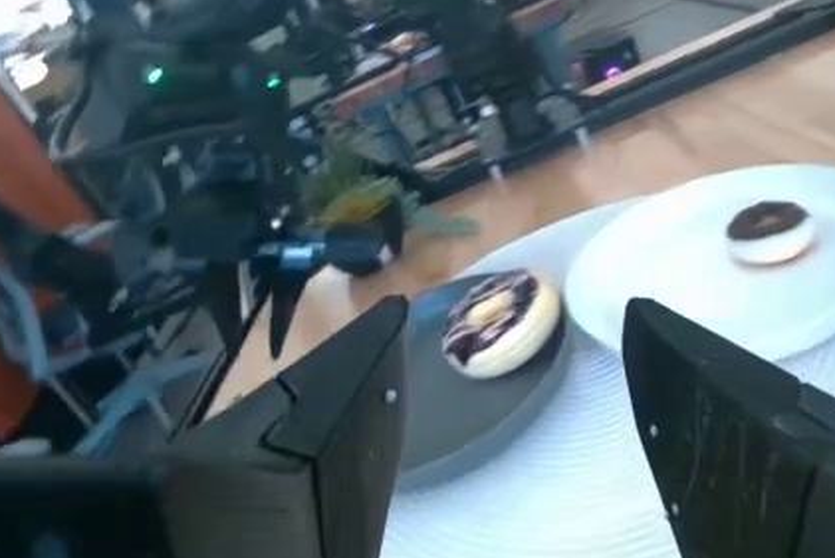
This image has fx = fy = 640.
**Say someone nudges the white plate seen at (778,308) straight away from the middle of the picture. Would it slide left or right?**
Right.

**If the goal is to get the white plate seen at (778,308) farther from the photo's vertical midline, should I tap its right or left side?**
Left.

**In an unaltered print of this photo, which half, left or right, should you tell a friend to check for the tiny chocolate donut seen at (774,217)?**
Right.

